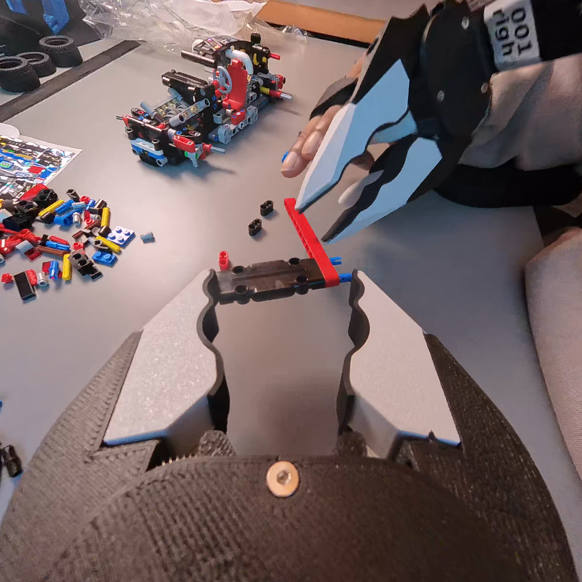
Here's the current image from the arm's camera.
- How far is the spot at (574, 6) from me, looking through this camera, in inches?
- around 5.2 in
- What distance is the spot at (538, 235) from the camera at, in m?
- around 0.270 m
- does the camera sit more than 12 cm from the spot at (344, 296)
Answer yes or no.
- yes
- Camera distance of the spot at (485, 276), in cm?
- around 23.6 cm
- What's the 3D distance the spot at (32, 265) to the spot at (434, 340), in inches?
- around 10.6 in
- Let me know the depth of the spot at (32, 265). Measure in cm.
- around 19.9 cm
